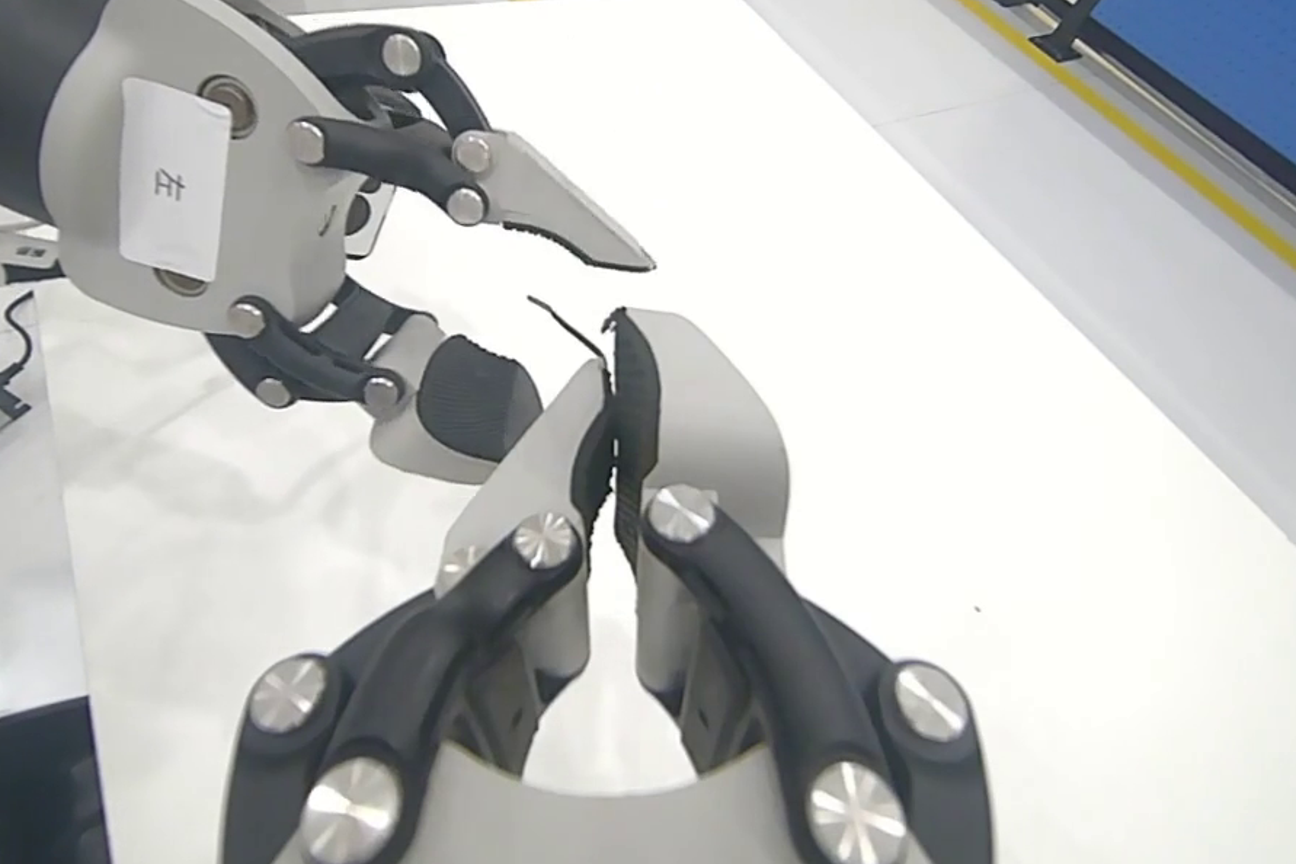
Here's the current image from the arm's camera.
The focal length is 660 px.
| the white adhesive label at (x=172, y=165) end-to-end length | 3.7 cm |
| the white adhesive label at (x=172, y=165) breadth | 2.1 cm |
